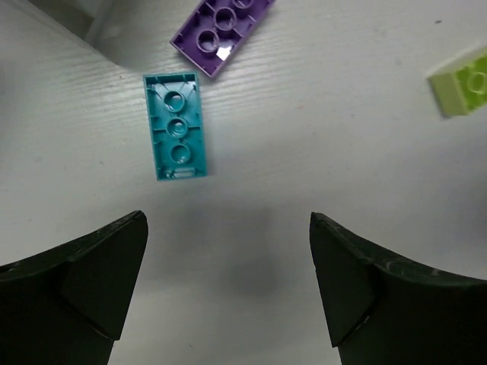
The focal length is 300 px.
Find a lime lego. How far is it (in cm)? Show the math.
Position in the image: (464, 84)
Edge pixels: (454, 61), (478, 108)
Apparent span = sqrt((478 - 454)^2 + (108 - 61)^2) = 53 px
Actual span: about 3.7 cm
Distance from the camera = focal length * actual span / apparent span = 300 * 3.7 / 53 = 20.9 cm
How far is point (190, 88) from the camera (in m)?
0.182
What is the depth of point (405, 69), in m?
0.211
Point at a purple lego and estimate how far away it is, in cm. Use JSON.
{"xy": [221, 23], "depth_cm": 17.9}
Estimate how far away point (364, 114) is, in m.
0.215
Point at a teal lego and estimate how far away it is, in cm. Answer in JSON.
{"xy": [176, 125], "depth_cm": 18.5}
